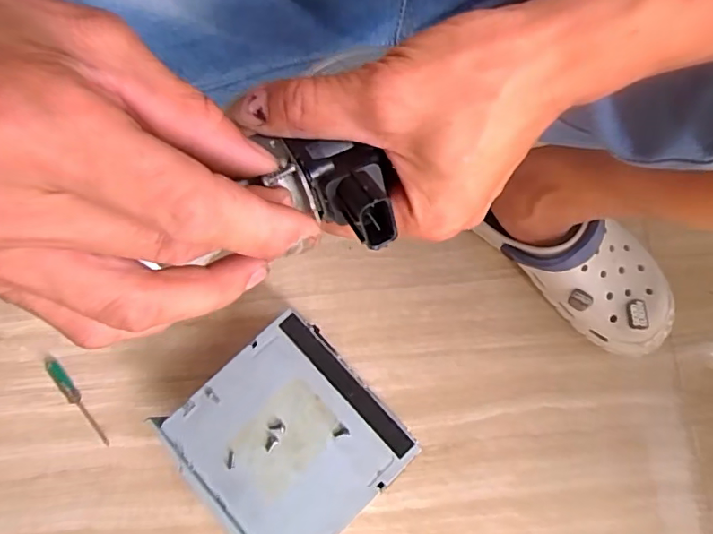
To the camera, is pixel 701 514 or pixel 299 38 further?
pixel 701 514

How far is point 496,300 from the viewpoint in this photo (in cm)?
57.3

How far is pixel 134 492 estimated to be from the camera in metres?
0.537

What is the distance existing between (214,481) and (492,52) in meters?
0.399

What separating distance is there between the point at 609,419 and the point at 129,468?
498 mm

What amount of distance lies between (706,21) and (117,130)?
0.614ft

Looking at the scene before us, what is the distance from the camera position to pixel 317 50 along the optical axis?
1.167 feet

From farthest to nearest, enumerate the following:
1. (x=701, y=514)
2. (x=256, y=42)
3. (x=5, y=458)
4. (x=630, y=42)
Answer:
(x=5, y=458)
(x=701, y=514)
(x=256, y=42)
(x=630, y=42)

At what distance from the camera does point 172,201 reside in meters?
0.134

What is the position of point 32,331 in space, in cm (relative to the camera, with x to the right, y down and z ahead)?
(-33.8, 6.9, 57.3)

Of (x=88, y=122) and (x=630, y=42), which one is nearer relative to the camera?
(x=88, y=122)

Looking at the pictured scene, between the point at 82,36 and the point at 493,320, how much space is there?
0.491m

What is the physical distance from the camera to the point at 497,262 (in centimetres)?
61.9

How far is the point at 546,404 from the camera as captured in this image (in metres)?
0.531

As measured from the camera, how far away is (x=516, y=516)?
0.502m

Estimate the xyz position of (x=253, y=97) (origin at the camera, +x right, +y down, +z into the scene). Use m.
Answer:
(-0.041, -0.068, 0.209)

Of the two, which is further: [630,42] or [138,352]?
[138,352]

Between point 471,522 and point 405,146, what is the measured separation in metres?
0.446

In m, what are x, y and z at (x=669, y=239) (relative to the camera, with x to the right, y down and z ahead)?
(0.357, -0.031, 0.555)

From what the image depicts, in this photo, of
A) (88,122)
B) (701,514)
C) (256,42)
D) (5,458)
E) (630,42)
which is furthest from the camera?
(5,458)

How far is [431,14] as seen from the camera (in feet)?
1.148

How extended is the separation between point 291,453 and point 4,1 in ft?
1.245

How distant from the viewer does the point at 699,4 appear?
0.163 meters
